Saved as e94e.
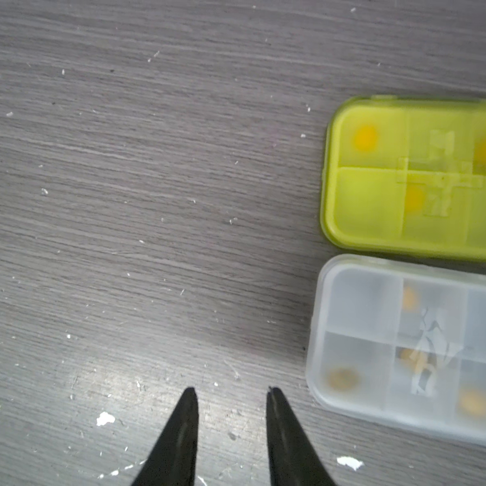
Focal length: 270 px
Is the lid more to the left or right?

right

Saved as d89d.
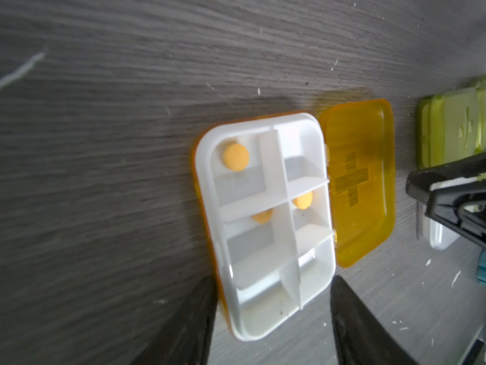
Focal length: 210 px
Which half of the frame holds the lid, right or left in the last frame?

right

